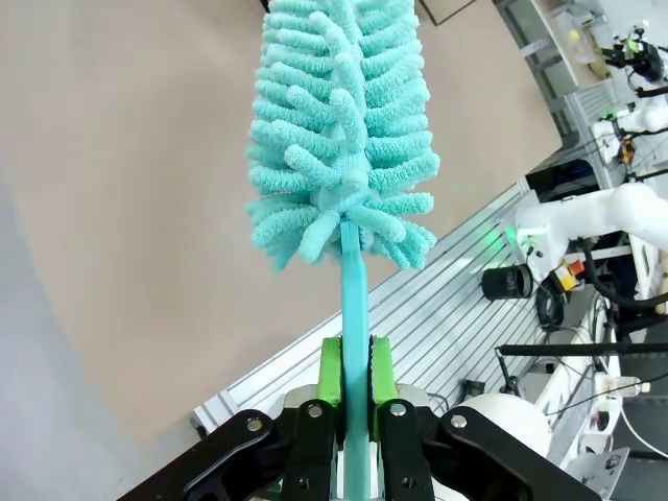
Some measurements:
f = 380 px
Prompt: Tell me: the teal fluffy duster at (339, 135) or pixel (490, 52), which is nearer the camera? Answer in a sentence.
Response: Comparing the teal fluffy duster at (339, 135) and pixel (490, 52), the smaller distance from the camera belongs to the teal fluffy duster at (339, 135).

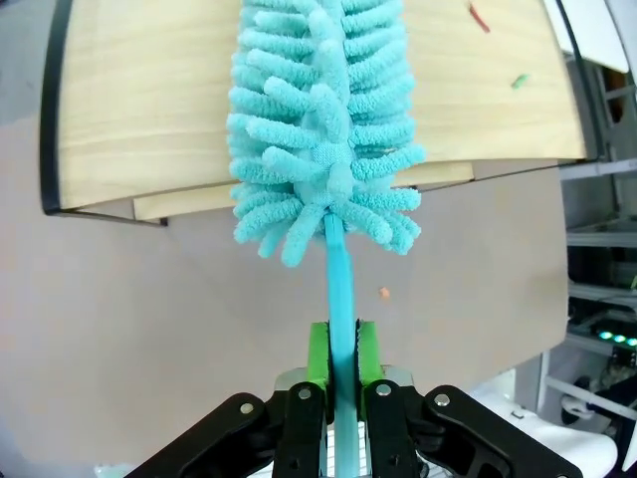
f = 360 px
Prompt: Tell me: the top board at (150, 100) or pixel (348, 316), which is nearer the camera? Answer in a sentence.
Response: Comparing the top board at (150, 100) and pixel (348, 316), the smaller distance from the camera belongs to pixel (348, 316).

